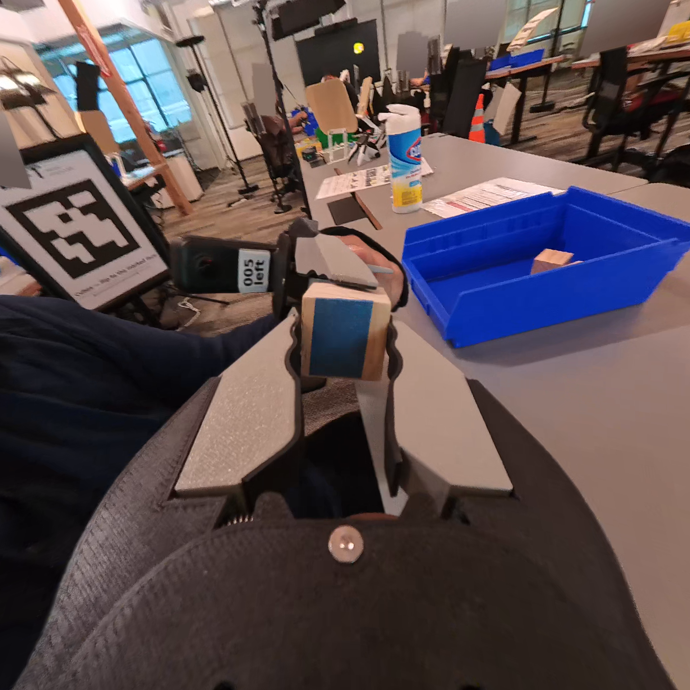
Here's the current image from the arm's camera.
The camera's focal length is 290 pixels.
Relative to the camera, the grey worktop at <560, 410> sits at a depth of 0.310m.
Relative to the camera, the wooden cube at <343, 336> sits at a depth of 0.129m.
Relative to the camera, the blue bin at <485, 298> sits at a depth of 0.338m.
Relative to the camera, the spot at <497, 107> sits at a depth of 3.437m.
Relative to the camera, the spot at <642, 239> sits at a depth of 0.383m.
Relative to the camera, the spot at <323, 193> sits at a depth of 1.143m.
